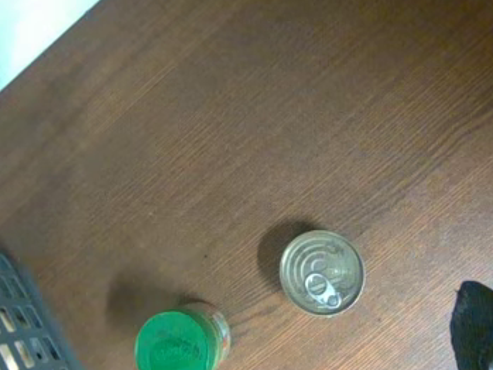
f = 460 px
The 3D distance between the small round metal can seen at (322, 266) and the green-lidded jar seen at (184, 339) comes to 14 centimeters.
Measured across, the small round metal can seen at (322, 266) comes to 7 centimeters.
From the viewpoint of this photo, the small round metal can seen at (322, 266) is 42 centimeters away.
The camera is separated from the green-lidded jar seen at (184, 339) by 38 centimeters.
